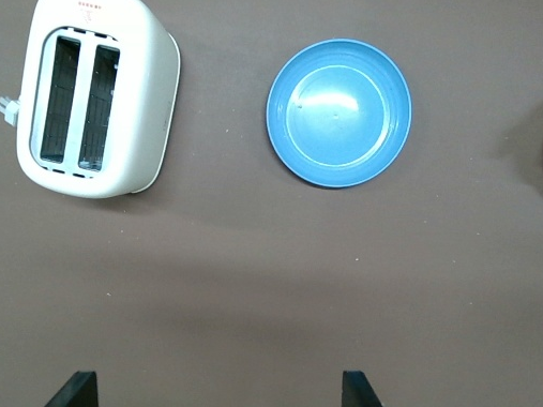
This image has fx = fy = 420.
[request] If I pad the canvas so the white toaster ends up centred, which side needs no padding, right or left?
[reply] Right.
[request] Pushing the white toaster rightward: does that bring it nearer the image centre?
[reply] Yes.
